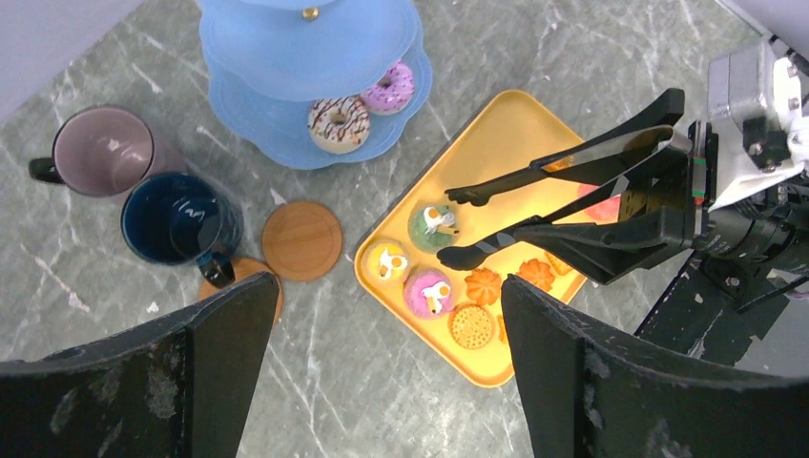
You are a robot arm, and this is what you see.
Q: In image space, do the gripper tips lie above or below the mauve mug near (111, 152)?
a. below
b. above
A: a.
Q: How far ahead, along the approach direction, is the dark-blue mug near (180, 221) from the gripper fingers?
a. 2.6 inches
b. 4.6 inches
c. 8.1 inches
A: c.
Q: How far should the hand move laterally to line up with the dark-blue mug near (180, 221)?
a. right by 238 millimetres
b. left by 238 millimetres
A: b.
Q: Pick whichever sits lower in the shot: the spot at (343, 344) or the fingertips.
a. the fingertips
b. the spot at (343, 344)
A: b.
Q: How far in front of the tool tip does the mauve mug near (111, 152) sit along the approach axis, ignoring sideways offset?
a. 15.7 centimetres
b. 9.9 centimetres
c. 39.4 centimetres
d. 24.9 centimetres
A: d.
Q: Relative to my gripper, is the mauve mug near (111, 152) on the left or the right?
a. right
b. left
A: b.
